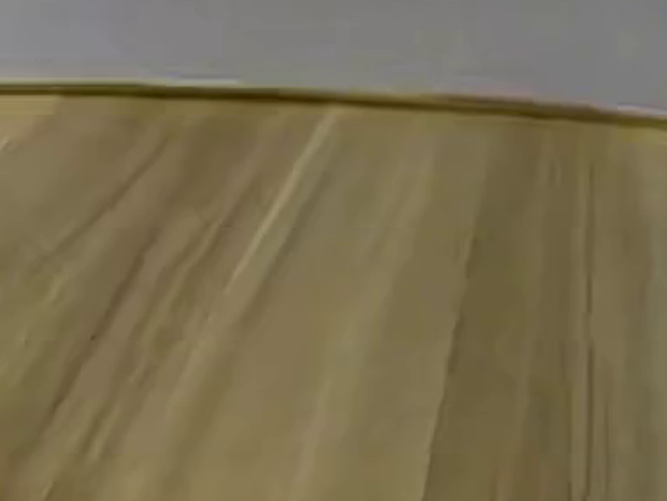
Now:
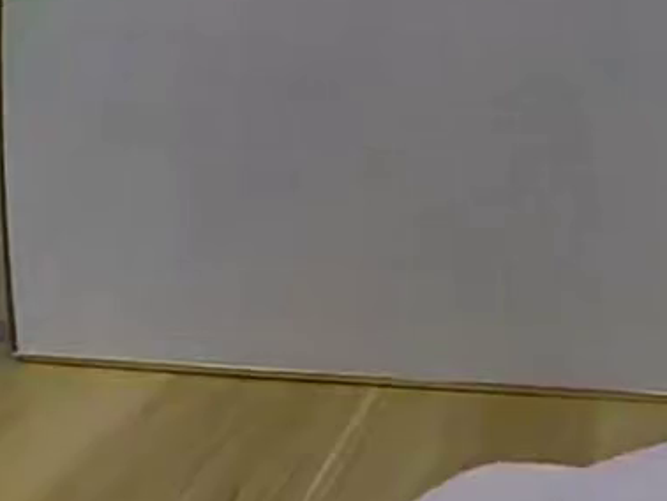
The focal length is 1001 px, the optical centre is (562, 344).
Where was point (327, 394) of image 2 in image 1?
[269, 116]
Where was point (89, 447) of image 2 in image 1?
out of view
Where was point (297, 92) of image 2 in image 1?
out of view
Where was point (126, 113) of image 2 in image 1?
out of view
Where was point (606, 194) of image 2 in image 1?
out of view
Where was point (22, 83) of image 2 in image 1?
out of view
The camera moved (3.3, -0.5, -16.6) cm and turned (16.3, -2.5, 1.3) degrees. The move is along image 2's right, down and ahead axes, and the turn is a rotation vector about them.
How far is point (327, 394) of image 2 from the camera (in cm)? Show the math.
Match in image 1: (269, 116)
Lens distortion: too large to triangulate
Depth by eye ~ 63.0 cm
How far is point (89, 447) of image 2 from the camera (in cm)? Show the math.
Match in image 1: out of view, so can't triangulate
Depth by eye ~ 53.2 cm
